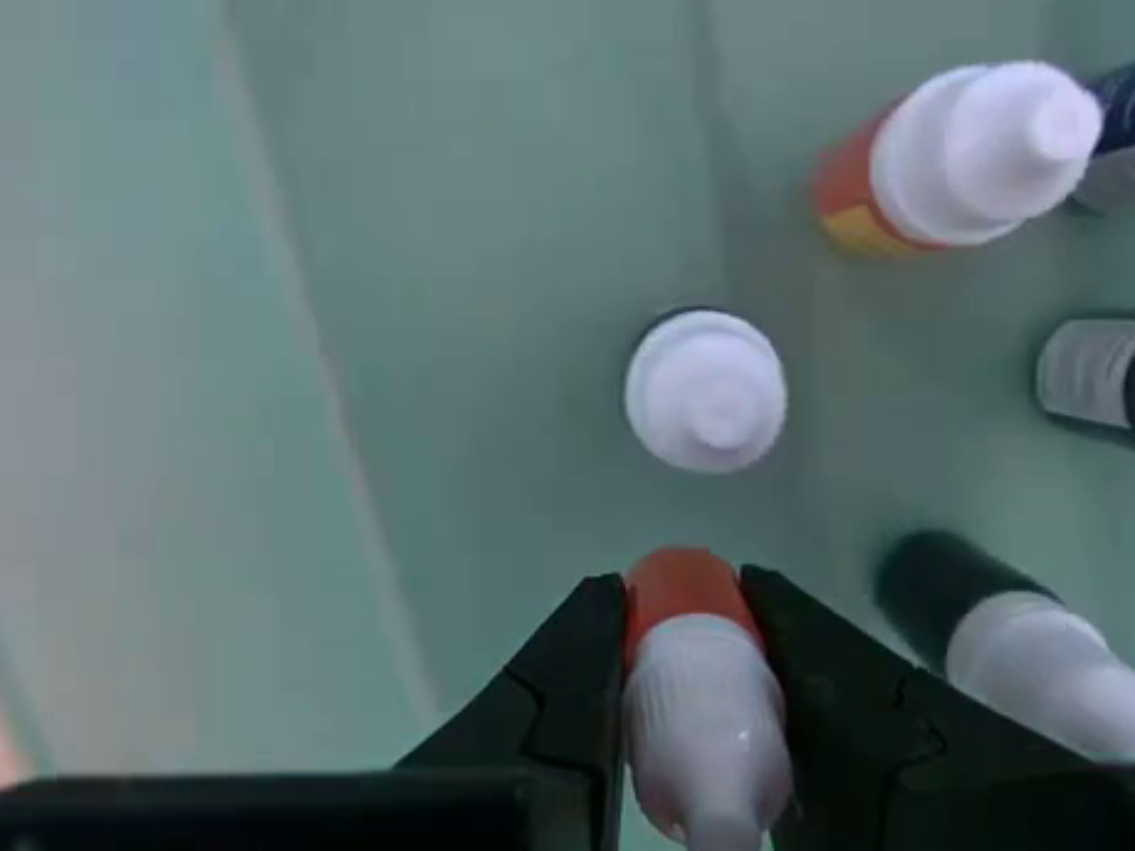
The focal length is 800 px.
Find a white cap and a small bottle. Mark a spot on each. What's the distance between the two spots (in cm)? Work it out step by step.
White cap: pixel (703, 696), depth: about 7.2 cm
Small bottle: pixel (963, 162), depth: about 7.5 cm
Difference across the image: about 5.5 cm
Depth difference = 7.5 - 7.2 = 0.3 cm
Distance = sqrt(difference across the image^2 + depth difference^2) = sqrt(5.5^2 + 0.3^2) = 5.5 cm
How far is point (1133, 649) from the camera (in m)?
0.125
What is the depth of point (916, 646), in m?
0.108
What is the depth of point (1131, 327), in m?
0.098
